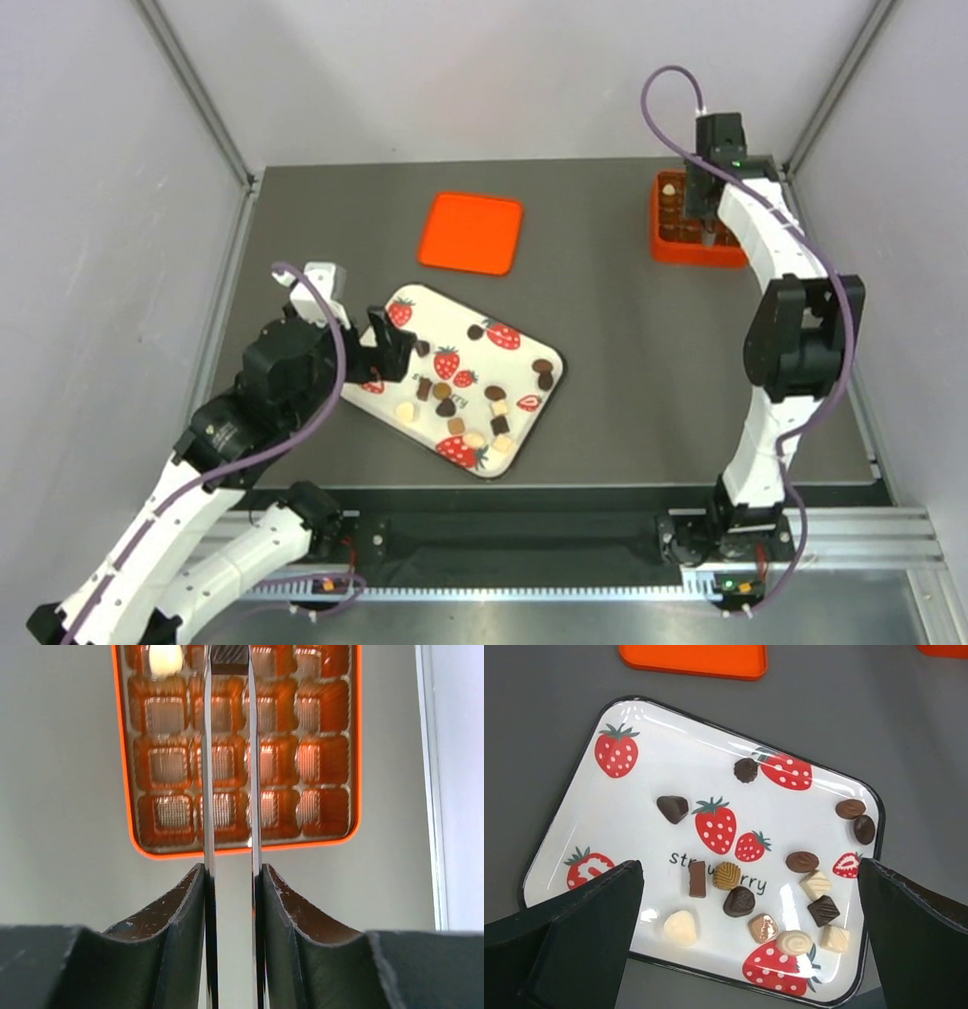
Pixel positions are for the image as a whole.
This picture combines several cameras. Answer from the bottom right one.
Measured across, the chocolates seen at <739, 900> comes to 29 mm.
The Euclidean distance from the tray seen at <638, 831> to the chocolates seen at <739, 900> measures 127 mm.
